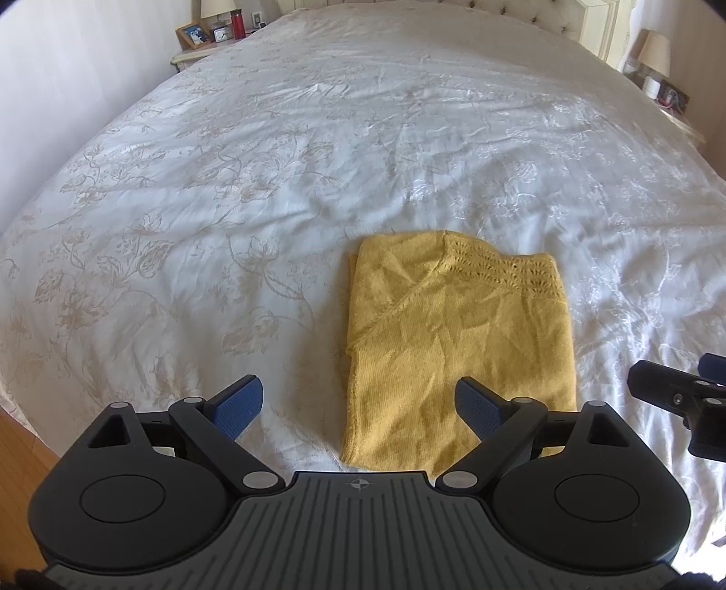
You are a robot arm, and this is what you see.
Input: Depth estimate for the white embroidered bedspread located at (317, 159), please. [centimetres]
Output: 44 centimetres
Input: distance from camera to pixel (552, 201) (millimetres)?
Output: 390 millimetres
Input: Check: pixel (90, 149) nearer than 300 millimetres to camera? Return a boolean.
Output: false
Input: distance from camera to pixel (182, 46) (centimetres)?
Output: 123 centimetres
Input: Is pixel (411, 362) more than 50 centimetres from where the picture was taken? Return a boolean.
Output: false
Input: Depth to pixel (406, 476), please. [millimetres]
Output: 62 millimetres
